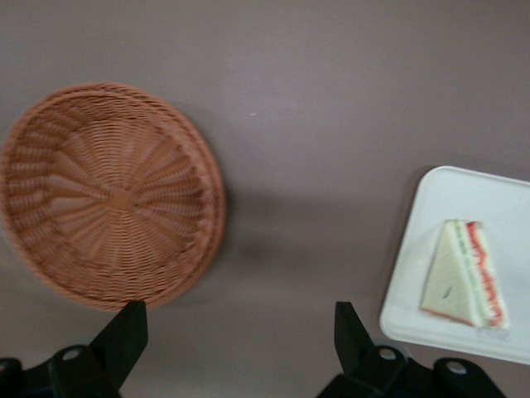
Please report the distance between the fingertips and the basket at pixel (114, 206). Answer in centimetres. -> Approximately 35.0 centimetres.
